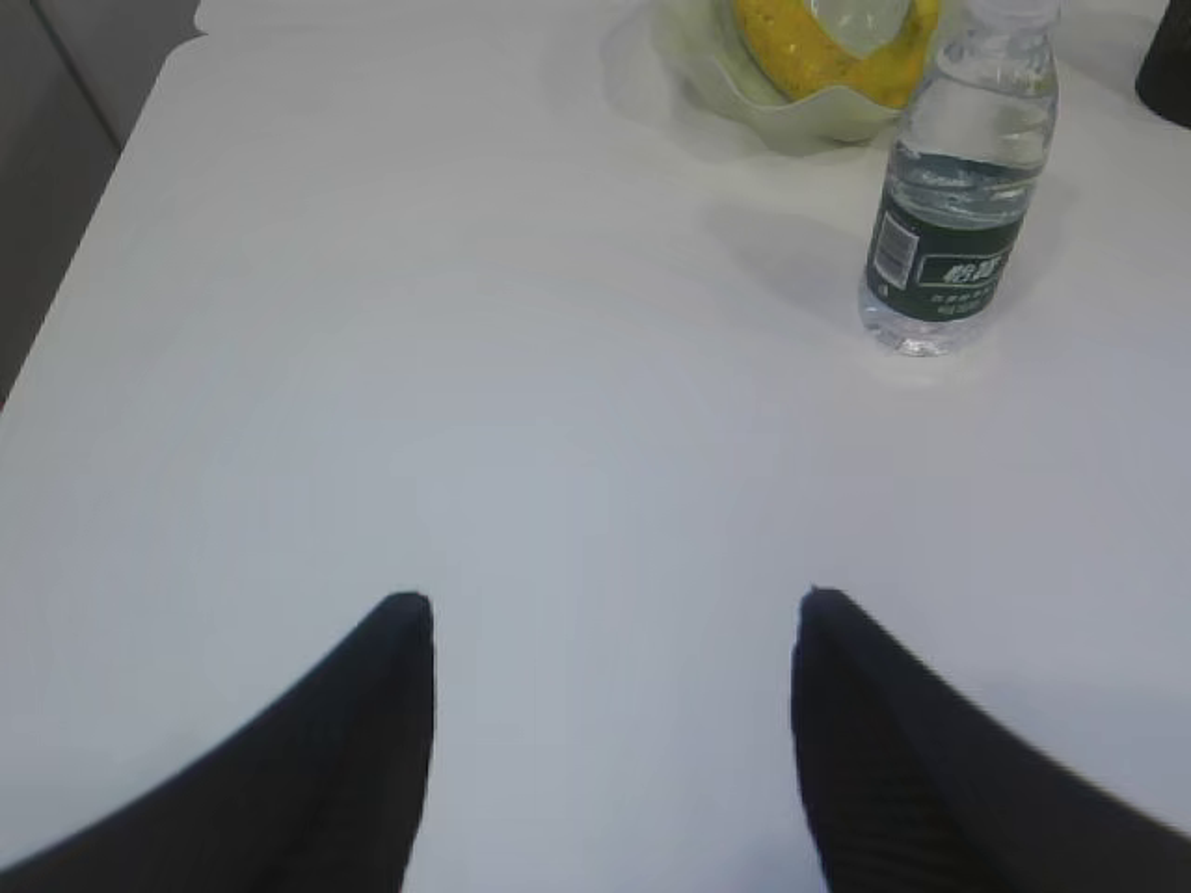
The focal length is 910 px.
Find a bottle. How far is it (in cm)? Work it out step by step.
Position in the image: (970, 149)
Edges: (894, 148), (1032, 194)
Size in pixels = sqrt((1032 - 894)^2 + (194 - 148)^2) = 145 px
Actual size ≈ 5.6 cm
Distance from the camera = focal length * actual size / size in pixels = 910 * 5.6 / 145 = 35.1 cm
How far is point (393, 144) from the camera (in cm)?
56.1
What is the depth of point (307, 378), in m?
0.45
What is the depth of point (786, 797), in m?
0.32
